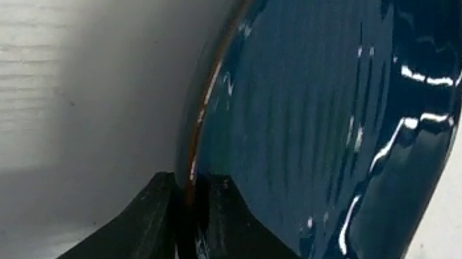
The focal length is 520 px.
### Along the tool's pointing axis, how far past the tip is the dark blue teardrop-shaped plate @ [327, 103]?
About 4.4 cm.

### Estimate how far the dark blue teardrop-shaped plate sits to the left or right of the gripper tips.
4.8 cm to the right.

